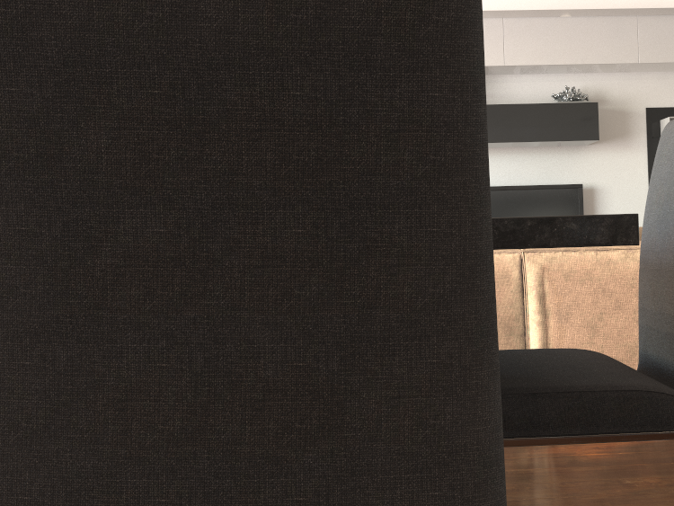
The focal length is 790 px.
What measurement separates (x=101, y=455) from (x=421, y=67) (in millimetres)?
356

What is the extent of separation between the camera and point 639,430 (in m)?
1.25

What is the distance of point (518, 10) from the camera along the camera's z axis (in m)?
6.19

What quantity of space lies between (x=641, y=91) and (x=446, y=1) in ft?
22.5

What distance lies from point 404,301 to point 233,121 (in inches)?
6.9

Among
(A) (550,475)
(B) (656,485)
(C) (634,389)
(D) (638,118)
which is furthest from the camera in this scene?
(D) (638,118)

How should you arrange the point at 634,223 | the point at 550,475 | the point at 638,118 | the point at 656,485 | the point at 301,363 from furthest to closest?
the point at 638,118
the point at 550,475
the point at 656,485
the point at 634,223
the point at 301,363

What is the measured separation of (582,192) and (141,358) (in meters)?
6.51

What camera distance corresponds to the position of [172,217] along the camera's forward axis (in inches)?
22.2

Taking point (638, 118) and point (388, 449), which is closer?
point (388, 449)

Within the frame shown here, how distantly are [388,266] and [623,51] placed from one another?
6490 millimetres

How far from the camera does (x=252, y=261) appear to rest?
0.57 meters

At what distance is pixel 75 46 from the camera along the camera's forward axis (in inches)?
21.3

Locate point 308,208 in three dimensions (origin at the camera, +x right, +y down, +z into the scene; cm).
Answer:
(-2, -3, 56)

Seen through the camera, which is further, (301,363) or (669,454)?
(669,454)

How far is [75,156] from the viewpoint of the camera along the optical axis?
558mm

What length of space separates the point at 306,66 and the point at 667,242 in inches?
44.6

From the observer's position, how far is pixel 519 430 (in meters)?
1.25

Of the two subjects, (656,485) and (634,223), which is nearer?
(634,223)

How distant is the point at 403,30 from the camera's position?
0.53 m

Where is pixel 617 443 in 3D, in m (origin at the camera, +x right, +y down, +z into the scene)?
(0.96, 0.65, 2.66)

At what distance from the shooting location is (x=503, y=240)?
0.97 m

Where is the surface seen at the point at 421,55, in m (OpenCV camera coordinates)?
(0.06, -0.14, 0.54)
